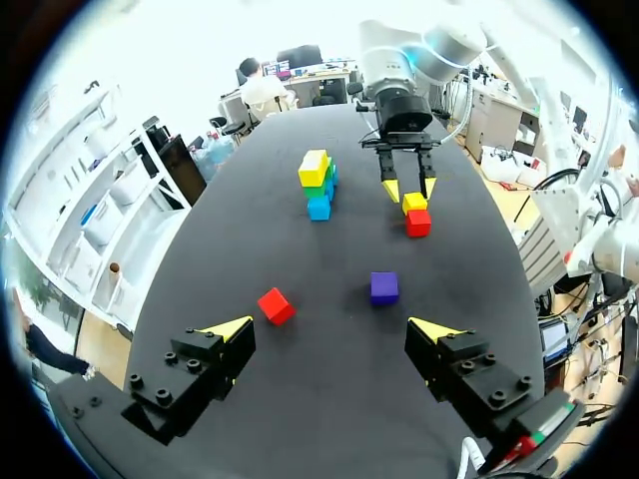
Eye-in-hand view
Given the red cube at <278, 309>, is the yellow cube at <314, 167> down or up from it in the picture?
up
From the viewpoint of the camera, is the red cube at <278, 309> to the right or left of the purple cube at <384, 289>?
left
Is the 9 cm opening of the gripper too small for the red cube at <278, 309>? (yes/no)
no
how far and which way, in camera directions (left/right, up/down, forward/back), is the red cube at <278, 309> from the blue cube at <318, 205>?
4.2 cm left, 13.8 cm down, 9.4 cm back
Which 3D move takes the purple cube at <384, 289> to the yellow cube at <314, 167>, stated as camera left/right, up/down and forward/back distances?
8.5 cm left, 16.4 cm up, 6.2 cm forward
